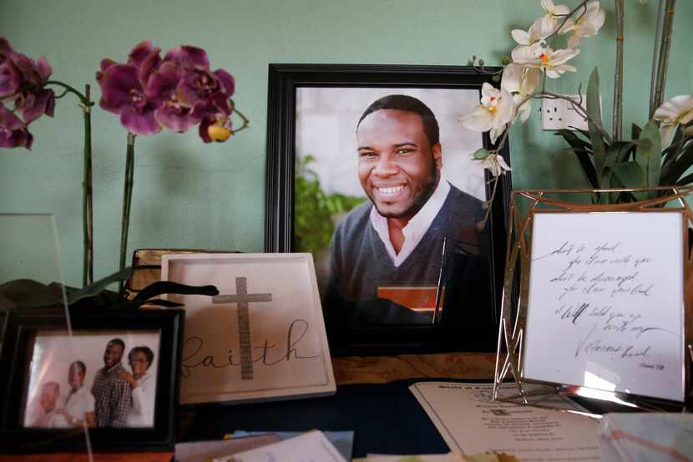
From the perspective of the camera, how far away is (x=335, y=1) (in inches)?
41.0

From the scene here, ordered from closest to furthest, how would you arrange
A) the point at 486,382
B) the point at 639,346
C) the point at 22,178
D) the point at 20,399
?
the point at 20,399 → the point at 639,346 → the point at 486,382 → the point at 22,178

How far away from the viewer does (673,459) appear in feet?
1.41

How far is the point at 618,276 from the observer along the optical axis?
666 mm

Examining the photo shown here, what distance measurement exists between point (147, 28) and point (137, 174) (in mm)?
317

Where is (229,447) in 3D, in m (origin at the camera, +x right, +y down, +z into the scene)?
(-0.14, 0.26, 0.56)

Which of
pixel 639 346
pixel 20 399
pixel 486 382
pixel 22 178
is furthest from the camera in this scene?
pixel 22 178

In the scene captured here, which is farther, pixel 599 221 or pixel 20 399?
pixel 599 221

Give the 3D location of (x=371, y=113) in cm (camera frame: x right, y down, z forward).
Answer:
(5, -26, 100)

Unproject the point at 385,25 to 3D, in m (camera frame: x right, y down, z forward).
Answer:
(0.09, -0.47, 1.05)

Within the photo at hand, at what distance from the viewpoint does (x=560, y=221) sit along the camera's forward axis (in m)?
0.72

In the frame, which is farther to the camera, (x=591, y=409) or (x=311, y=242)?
(x=311, y=242)

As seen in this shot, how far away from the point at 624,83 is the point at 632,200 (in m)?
0.46

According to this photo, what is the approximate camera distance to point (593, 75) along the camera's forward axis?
0.85 meters

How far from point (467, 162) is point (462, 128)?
78 millimetres

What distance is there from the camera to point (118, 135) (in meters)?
1.00

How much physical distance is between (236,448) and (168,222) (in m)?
0.58

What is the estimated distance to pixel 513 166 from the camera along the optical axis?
42.1 inches

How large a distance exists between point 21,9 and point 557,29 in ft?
3.61

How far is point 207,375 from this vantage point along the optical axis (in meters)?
0.71

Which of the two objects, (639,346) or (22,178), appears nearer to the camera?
(639,346)

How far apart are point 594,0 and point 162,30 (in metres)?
0.94

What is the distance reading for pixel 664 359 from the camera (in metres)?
0.62
